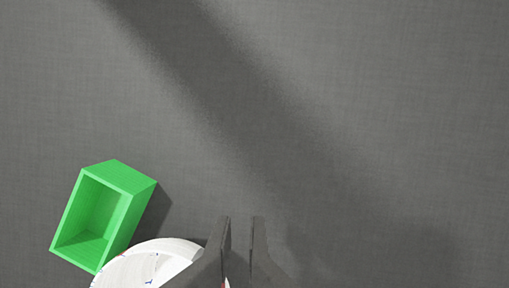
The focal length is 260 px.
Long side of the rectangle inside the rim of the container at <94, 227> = 67 millimetres
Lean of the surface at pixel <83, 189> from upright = 0 degrees
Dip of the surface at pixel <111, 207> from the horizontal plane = 0 degrees
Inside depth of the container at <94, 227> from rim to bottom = 34 millimetres
